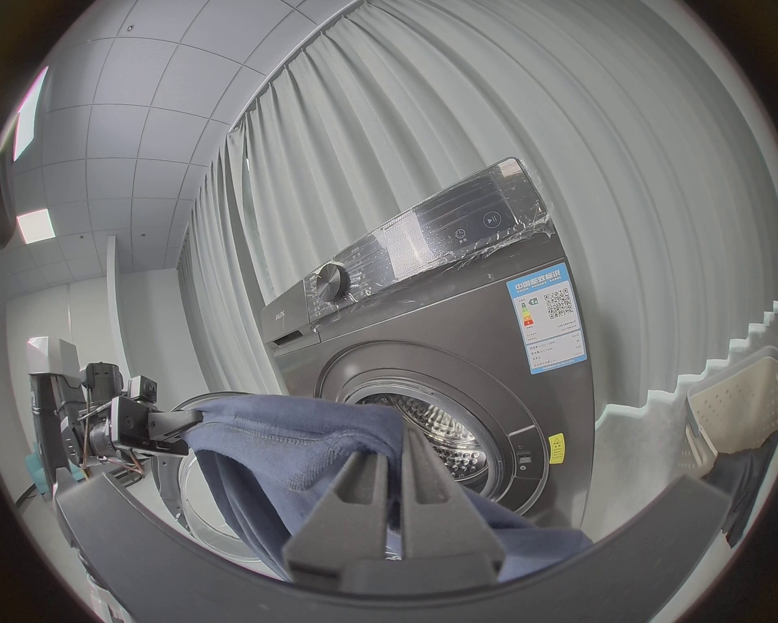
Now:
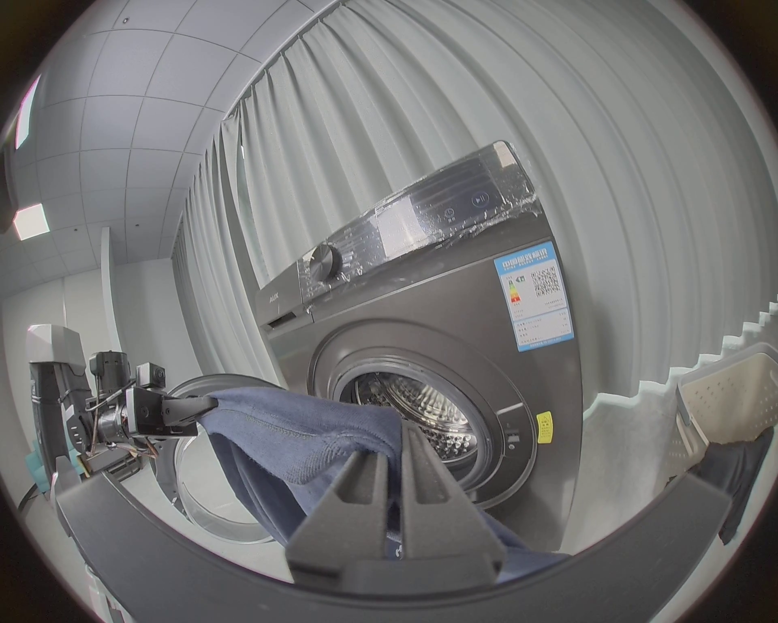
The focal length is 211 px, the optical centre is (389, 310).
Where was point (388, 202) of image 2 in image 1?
[397, 221]
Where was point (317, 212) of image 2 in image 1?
[322, 226]
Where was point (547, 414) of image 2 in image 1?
[559, 436]
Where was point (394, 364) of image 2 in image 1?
[403, 386]
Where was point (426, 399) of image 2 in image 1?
[433, 415]
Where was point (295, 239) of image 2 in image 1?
[301, 254]
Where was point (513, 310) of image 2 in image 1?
[526, 333]
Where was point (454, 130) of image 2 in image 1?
[458, 143]
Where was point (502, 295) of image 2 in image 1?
[514, 318]
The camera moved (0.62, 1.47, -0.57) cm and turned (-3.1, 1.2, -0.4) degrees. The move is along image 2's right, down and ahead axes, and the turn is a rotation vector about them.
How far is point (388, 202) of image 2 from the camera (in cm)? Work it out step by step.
Match in image 1: (397, 221)
Lens distortion: too large to triangulate
Depth: about 26.0 cm
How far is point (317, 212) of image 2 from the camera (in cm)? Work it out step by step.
Match in image 1: (322, 226)
Lens distortion: too large to triangulate
Depth: about 103.1 cm
